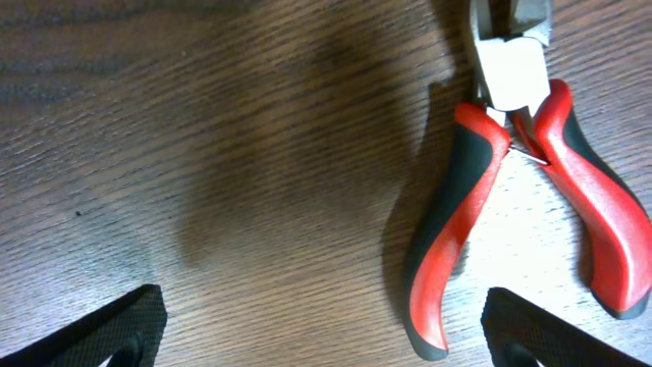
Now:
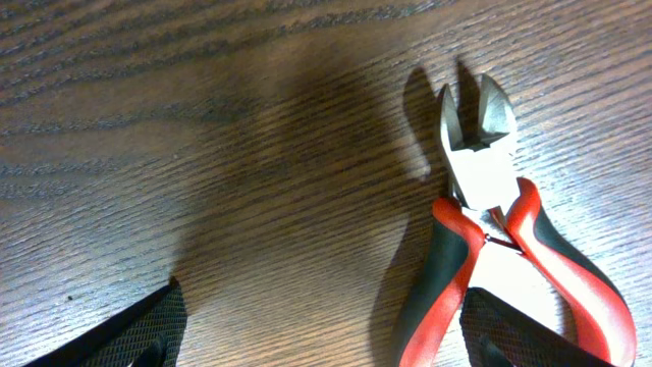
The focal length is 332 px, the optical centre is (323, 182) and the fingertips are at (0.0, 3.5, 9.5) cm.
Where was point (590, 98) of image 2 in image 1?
out of view
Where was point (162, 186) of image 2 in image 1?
[169, 89]
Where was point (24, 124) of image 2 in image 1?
[22, 12]
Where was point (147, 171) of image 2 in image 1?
[153, 71]
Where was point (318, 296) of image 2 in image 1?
[331, 215]
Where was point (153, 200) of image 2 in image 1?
[160, 105]
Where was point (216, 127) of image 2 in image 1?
[227, 20]
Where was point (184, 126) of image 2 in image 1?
[193, 18]
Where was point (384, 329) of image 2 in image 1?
[396, 254]
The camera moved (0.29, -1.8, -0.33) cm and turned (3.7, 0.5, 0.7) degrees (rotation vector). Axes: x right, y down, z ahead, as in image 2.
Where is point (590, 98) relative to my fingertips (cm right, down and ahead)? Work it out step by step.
Same point in image 1: out of view, so can't triangulate
Depth ≈ 7.8 cm
Right of the camera = (x - centre x) * depth / focal length = (590 - 323) * 7.8 / 332 = 6.3 cm
Down from the camera = (y - centre y) * depth / focal length = (98 - 182) * 7.8 / 332 = -2.0 cm
From the fingertips = (right, down, depth) - fingertips = (6.3, -2.0, 7.8) - (0.0, 3.5, 9.5) = (6.3, -5.5, -1.7) cm
Would the fingertips close on that exact spot? no
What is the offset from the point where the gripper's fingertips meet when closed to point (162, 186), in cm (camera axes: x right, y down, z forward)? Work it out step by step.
Same point in image 1: (169, 89)
Lens distortion: small
Without the rotation = (169, 89) rotated by (-3.7, -0.5, -0.7) degrees = (167, 113)
Shift in y = 113 - 186 = -73 px
Pixels from centre = 113 - 182 = -69 px
Depth = (focal length * move down - pixels from centre * move ahead) / shift = (332 * (-1.8) - (-69) * (-0.33)) / (-73) = (-597.6 - 22.77) / (-73) = -620.37 / (-73) = 8.5 cm
Right of the camera = (x - centre x) * depth / focal length = (162 - 323) * 8.5 / 332 = -4.1 cm
Down from the camera = (y - centre y) * depth / focal length = (186 - 182) * 8.5 / 332 = 0.1 cm
From the fingertips = (right, down, depth) - fingertips = (-4.1, 0.1, 8.5) - (0.0, 3.5, 9.5) = (-4.1, -3.4, -1.0) cm
Would the fingertips close on that exact spot? no
